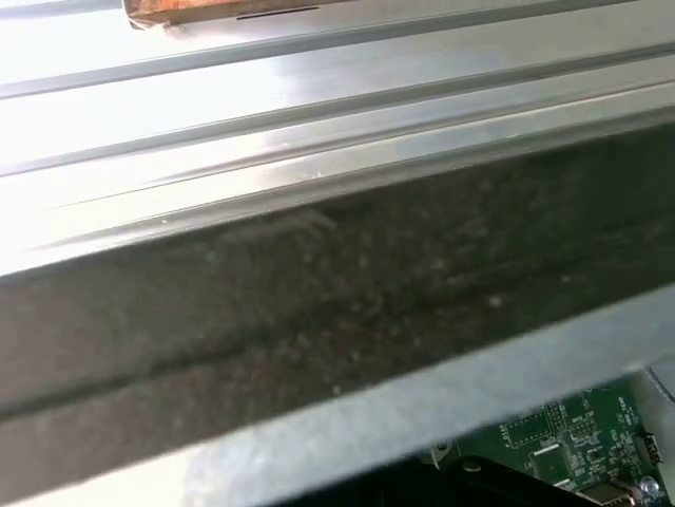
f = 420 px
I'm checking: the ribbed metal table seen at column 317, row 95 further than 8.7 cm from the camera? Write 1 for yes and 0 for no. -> 1
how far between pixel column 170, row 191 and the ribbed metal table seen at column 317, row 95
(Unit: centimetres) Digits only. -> 8.9
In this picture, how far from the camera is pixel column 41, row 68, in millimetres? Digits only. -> 199
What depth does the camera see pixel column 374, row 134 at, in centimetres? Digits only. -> 21.7
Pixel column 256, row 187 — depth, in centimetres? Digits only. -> 20.5
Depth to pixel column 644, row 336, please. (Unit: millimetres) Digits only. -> 32
